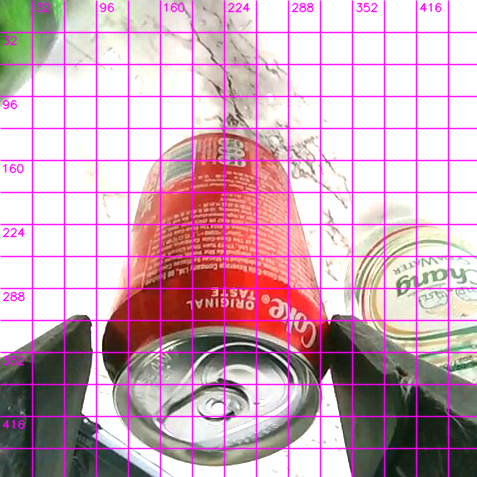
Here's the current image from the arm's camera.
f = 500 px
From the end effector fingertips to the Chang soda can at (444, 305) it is 9 cm.
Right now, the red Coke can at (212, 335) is 3 cm from the gripper tips.
